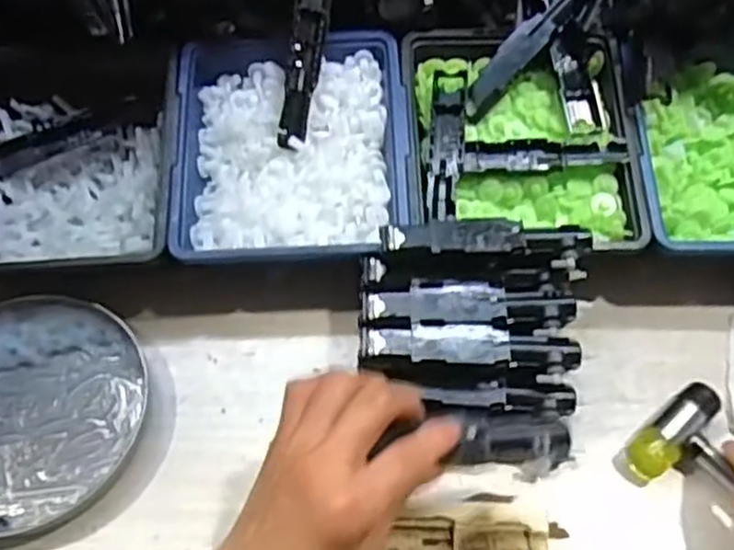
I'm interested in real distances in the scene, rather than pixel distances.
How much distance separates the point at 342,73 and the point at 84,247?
0.672 feet

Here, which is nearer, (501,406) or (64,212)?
(501,406)

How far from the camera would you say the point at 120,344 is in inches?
18.11

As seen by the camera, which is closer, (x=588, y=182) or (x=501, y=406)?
(x=501, y=406)

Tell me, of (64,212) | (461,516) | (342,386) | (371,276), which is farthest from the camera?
(64,212)

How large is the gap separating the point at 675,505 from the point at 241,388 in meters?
0.260

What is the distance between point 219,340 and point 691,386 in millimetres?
286

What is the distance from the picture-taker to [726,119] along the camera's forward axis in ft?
1.608

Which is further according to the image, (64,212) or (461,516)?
(64,212)

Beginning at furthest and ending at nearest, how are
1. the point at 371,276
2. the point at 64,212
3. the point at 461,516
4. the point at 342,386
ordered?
the point at 64,212, the point at 371,276, the point at 461,516, the point at 342,386

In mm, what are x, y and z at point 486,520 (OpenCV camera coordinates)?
(63, 129, 385)

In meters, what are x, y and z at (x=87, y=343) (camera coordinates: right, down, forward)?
(-0.175, 0.043, 0.460)

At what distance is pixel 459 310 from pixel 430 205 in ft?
0.241

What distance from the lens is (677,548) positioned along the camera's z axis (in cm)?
40.1

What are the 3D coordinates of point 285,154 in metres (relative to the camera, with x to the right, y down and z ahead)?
(-0.054, -0.079, 0.484)

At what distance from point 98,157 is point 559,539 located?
393 mm

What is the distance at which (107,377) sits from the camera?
0.452m

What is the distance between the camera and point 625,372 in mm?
456

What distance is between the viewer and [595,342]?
472 mm

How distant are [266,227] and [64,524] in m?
0.204

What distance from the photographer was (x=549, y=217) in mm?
463

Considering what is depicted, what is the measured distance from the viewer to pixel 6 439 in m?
0.435

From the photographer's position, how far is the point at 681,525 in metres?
0.408
